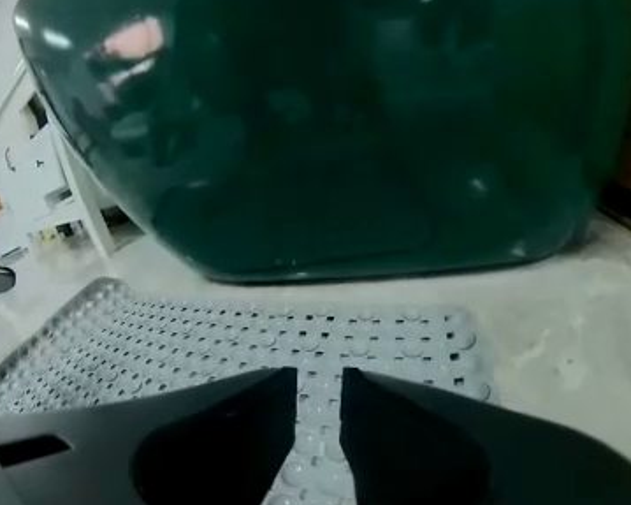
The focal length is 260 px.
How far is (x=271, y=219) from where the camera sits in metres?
0.366

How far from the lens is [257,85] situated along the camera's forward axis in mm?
251

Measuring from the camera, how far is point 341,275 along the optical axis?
0.423m

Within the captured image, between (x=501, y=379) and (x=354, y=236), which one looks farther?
(x=354, y=236)

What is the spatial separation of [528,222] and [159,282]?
2.282 ft

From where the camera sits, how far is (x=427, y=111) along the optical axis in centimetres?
24.1

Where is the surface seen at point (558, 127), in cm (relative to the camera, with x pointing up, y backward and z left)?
(14.1, -21.8, -27.8)

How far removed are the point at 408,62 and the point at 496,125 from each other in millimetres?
119

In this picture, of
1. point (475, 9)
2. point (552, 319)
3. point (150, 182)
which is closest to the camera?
point (475, 9)

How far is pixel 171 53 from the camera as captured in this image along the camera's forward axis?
23.5 cm

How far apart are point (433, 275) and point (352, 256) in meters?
0.130

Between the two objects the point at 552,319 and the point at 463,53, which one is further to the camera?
the point at 552,319

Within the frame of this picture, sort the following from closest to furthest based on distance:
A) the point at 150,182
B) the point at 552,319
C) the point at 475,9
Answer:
1. the point at 475,9
2. the point at 552,319
3. the point at 150,182

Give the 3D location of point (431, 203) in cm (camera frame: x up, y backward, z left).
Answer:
(6.1, -31.0, -14.5)

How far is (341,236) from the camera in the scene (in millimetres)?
369

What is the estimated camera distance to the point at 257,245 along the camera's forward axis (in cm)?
40.5

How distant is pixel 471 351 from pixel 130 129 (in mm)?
499

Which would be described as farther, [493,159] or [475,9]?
[493,159]

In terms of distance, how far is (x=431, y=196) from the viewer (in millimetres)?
305

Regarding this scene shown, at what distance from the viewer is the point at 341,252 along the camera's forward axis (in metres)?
0.389

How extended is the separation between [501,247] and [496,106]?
0.202 meters

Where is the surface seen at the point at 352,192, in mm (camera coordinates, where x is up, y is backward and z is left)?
(74, -320, -45)

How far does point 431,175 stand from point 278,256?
251mm
